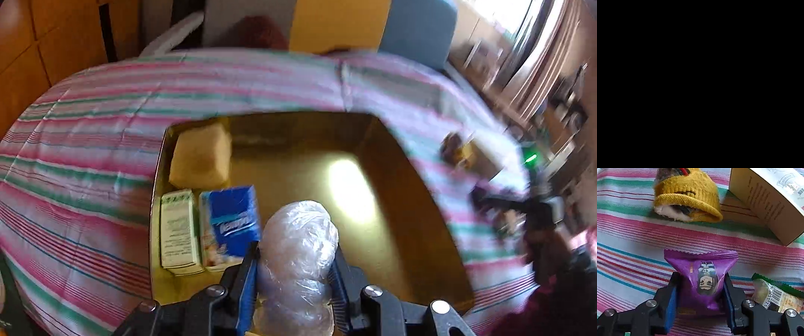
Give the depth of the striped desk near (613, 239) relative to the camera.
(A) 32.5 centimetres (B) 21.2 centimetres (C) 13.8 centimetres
C
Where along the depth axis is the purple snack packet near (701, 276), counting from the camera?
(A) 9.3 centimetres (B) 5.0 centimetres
A
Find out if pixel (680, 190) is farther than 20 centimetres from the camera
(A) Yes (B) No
B
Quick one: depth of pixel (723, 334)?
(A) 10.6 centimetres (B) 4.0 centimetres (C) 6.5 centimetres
A
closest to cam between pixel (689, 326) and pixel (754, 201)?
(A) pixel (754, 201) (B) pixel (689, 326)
B
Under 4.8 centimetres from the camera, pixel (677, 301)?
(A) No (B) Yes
A
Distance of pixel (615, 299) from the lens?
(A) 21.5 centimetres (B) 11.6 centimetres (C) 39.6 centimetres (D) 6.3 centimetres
B
